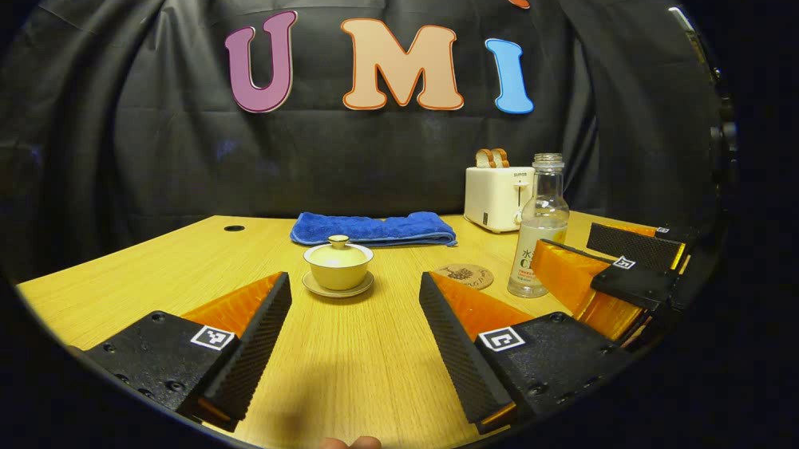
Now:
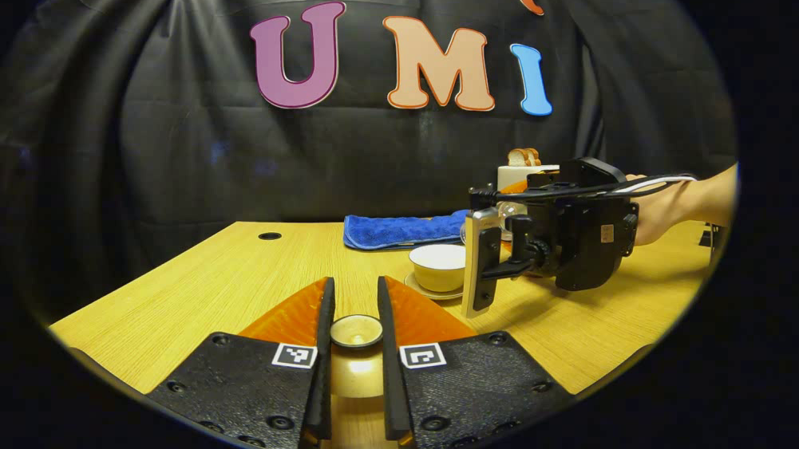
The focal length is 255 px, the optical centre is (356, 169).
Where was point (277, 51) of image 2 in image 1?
[245, 59]
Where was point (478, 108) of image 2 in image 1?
[444, 107]
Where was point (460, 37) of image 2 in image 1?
[425, 35]
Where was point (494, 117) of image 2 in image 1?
[464, 116]
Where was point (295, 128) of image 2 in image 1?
[263, 131]
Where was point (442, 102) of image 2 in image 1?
[402, 102]
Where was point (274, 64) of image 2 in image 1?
[244, 72]
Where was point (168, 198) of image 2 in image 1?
[154, 193]
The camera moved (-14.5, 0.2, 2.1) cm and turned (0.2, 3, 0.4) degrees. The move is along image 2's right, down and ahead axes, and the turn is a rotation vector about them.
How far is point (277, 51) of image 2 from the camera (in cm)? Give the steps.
Match in image 1: (245, 59)
Lens distortion: too large to triangulate
Estimated depth ≈ 60.6 cm
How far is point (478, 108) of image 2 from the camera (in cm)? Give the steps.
Match in image 1: (444, 107)
Lens distortion: too large to triangulate
Estimated depth ≈ 67.1 cm
